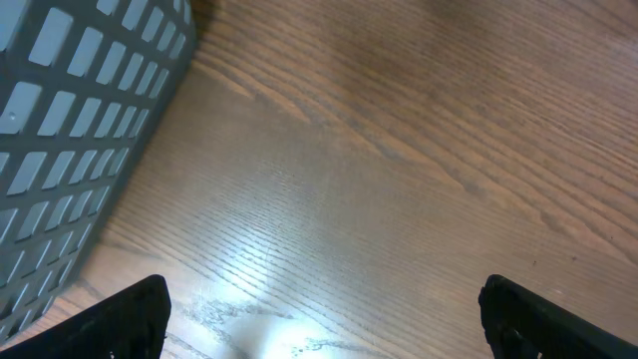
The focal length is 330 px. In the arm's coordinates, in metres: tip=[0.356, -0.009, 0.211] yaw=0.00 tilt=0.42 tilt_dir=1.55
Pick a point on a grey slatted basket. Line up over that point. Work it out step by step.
Grey slatted basket: pixel (96, 54)
Where the gripper would land: (317, 207)
Gap right in the picture: about -0.124 m
Gap up in the picture: about 0.099 m
Picture right, in the arm's axes = (cos(yaw), sin(yaw)) = (cos(0.00), sin(0.00)) = (1.000, 0.000)
Picture up, in the arm's axes = (-sin(yaw), cos(yaw)) = (0.000, 1.000)
Move = gap right * picture right + gap up * picture up = -0.124 * (1.000, 0.000) + 0.099 * (0.000, 1.000) = (-0.124, 0.099) m
Target = tip + move = (0.356, -0.009) + (-0.124, 0.099) = (0.232, 0.090) m
Length of the move = sqrt((-0.124)^2 + 0.099^2) = 0.159 m
Already lined up (within 0.02 m)? 0.159 >= 0.02, so no
